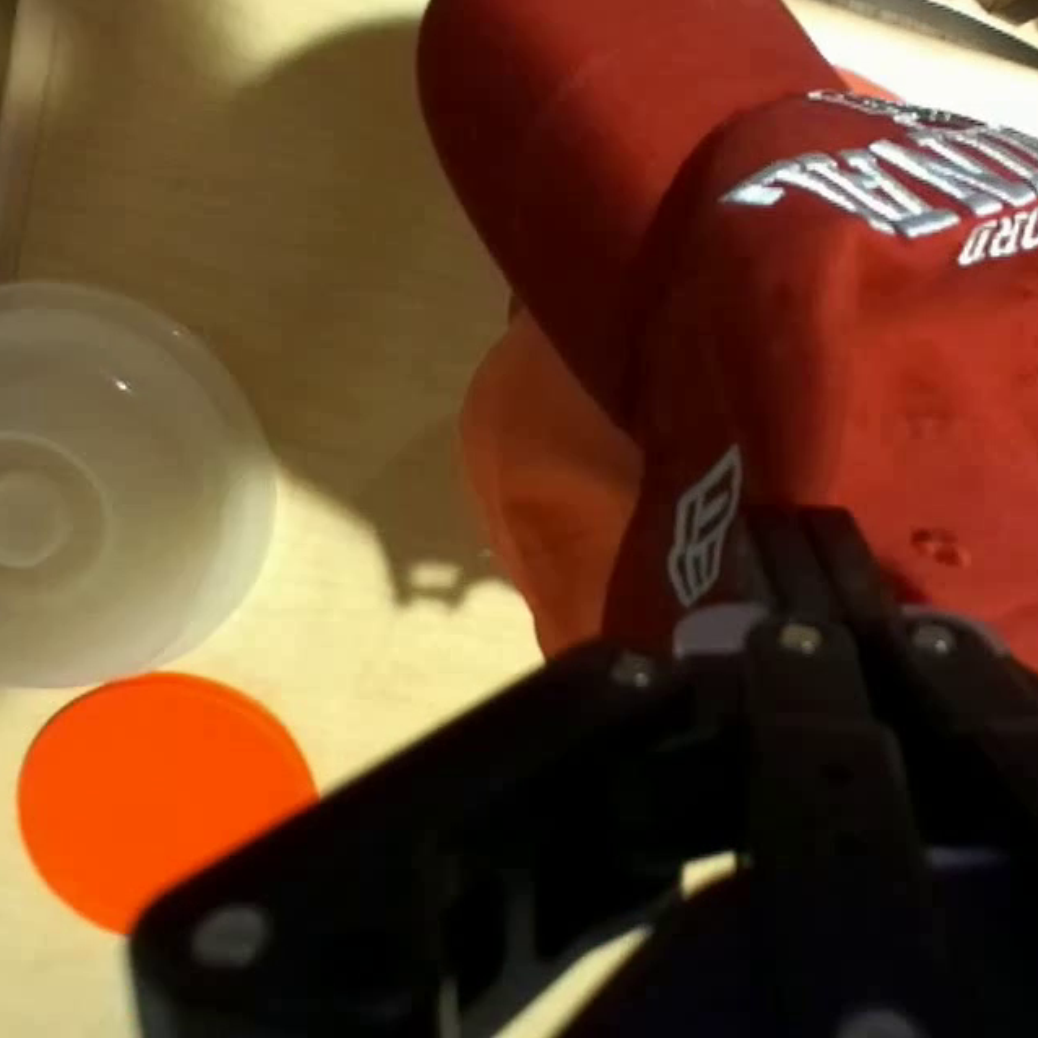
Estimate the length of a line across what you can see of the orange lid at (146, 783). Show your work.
Physical size ≈ 14.7 cm
Opposite edges: (32, 863), (259, 705)
Size in the image = √((259 - 32)² + (863 - 705)²) = 277 px
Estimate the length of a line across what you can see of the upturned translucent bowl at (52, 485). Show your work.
Physical size ≈ 18.6 cm
Opposite edges: (34, 687), (73, 285)
Size in the image = √((73 - 34)² + (687 - 285)²) = 404 px
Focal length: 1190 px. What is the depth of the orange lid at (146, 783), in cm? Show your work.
Distance from the camera = focal length · physical size / size in the image = 1190 · 14.7 / 277 = 63.2 cm
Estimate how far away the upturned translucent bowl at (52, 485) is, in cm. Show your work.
Distance from the camera = focal length · physical size / size in the image = 1190 · 18.6 / 404 = 54.8 cm
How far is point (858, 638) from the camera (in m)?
0.132
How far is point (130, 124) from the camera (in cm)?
54.9
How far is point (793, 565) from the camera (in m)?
0.147
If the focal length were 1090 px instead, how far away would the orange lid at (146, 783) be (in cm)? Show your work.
Distance from the camera = focal length · physical size / size in the image = 1090 · 14.7 / 277 = 57.8 cm
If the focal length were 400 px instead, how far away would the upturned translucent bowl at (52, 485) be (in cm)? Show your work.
Distance from the camera = focal length · physical size / size in the image = 400 · 18.6 / 404 = 18.4 cm
